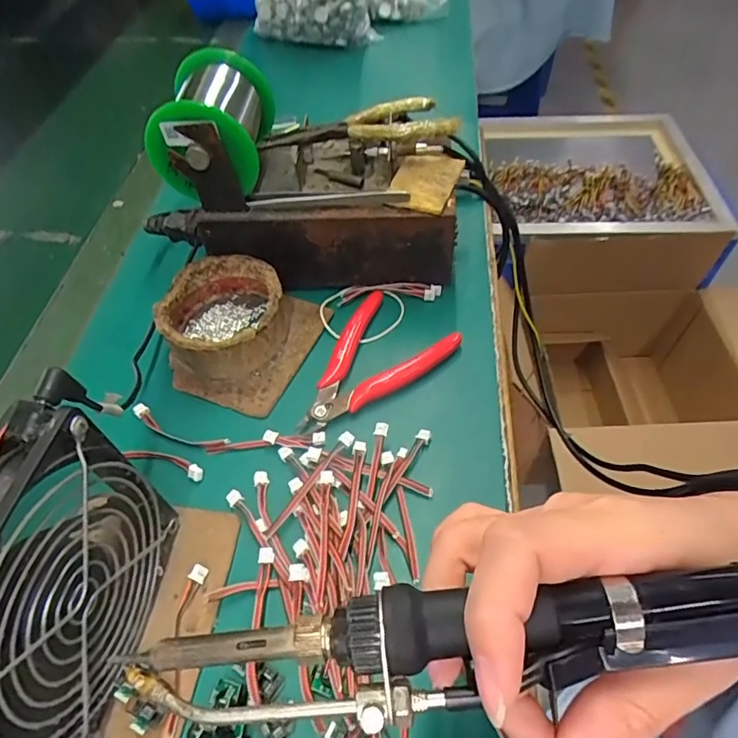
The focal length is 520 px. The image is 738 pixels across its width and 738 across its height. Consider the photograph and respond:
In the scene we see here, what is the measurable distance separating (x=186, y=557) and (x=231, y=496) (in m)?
0.040

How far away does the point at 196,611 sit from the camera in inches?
10.49

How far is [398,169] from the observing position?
37.0 centimetres

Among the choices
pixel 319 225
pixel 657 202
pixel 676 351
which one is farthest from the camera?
pixel 676 351

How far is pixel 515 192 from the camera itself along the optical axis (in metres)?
1.036

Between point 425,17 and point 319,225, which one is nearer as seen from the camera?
point 319,225

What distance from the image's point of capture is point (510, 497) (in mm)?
298

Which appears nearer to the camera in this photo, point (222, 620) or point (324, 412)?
point (222, 620)

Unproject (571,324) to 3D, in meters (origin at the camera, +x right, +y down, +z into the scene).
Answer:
(0.452, -0.099, 1.162)

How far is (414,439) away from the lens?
0.319 meters

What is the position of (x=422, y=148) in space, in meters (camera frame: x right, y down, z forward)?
(0.038, -0.154, 0.363)

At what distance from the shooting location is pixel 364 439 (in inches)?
12.60

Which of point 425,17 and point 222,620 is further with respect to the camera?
point 425,17

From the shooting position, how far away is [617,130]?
1.193 meters

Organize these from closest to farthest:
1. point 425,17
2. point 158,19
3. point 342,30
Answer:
point 342,30 < point 425,17 < point 158,19

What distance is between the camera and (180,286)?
0.366 m

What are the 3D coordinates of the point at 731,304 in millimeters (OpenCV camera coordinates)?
(748, -133, 1074)

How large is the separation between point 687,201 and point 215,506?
1.067 metres

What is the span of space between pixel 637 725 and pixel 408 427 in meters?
0.200

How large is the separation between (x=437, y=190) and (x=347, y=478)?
0.198 metres

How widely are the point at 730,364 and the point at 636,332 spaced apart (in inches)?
7.76

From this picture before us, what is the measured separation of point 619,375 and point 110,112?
3.721 ft

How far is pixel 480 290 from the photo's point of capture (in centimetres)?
39.9
